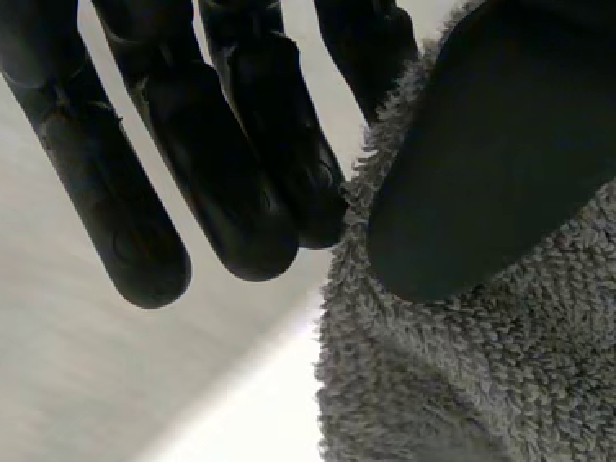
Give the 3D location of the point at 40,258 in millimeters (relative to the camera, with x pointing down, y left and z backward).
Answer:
(25, 235, -572)

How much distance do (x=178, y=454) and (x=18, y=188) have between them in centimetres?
28.6

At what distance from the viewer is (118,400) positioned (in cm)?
59.4

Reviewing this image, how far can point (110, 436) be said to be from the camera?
589 millimetres

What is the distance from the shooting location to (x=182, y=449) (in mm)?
614

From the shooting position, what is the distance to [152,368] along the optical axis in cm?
60.8

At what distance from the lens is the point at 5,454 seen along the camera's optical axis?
0.554 m

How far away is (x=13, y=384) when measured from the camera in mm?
559

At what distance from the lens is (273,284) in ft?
2.163

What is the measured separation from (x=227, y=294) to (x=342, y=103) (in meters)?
0.237

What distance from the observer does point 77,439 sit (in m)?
0.578

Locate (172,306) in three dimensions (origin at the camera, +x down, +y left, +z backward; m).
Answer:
(0.073, 0.130, -0.618)

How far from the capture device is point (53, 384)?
57.2 centimetres

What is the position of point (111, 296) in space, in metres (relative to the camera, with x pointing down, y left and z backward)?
(0.061, 0.180, -0.594)

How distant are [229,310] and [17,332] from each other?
0.192 meters

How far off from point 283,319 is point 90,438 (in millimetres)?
216
